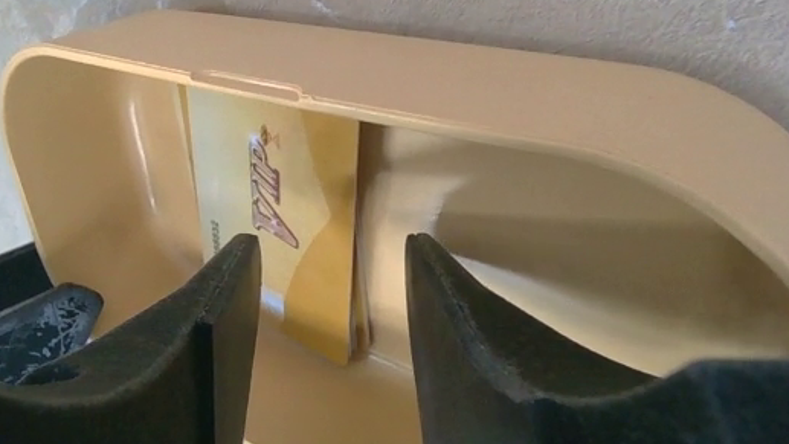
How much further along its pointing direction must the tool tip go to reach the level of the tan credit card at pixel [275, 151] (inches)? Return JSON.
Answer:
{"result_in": 1.0}
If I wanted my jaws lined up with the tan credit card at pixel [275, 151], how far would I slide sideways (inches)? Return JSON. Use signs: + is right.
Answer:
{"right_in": -0.5}
